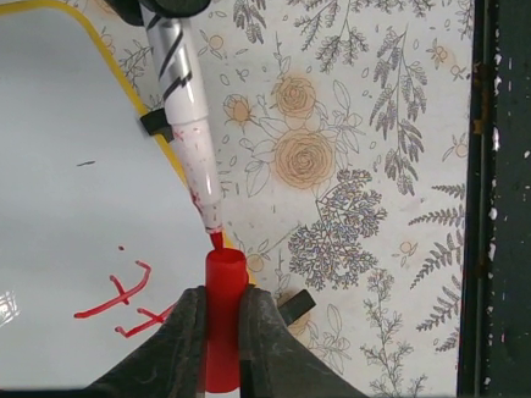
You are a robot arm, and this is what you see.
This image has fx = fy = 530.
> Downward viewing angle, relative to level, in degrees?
87 deg.
